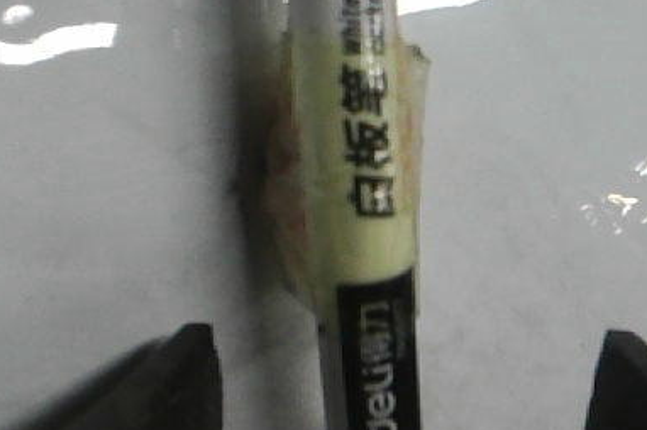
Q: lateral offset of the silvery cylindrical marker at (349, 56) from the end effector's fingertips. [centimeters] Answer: It comes to 0.7 cm left.
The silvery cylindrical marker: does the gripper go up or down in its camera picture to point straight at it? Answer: Shift up.
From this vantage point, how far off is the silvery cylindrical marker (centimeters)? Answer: Its depth is about 10.0 cm.
